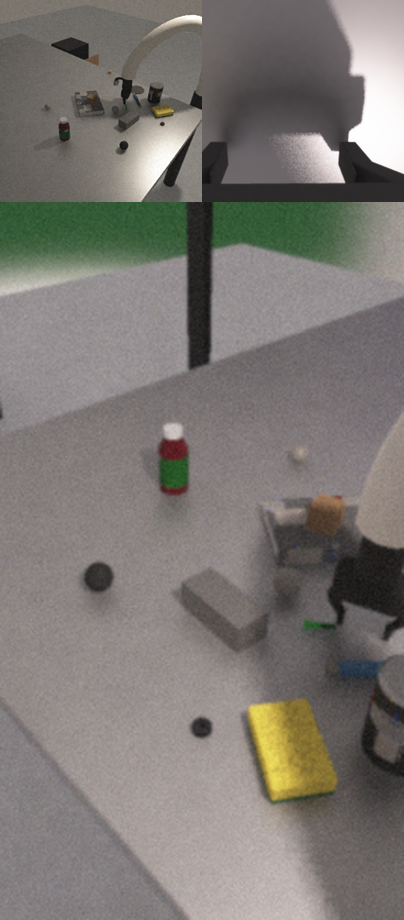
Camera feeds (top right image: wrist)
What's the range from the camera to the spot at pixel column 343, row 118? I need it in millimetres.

116 mm

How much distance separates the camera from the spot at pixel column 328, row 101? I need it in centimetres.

11.3 cm

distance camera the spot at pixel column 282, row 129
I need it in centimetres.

11.6 cm

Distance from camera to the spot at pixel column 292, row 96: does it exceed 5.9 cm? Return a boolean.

true

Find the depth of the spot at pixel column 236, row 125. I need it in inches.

4.5 in

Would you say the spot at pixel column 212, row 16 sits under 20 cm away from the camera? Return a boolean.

true

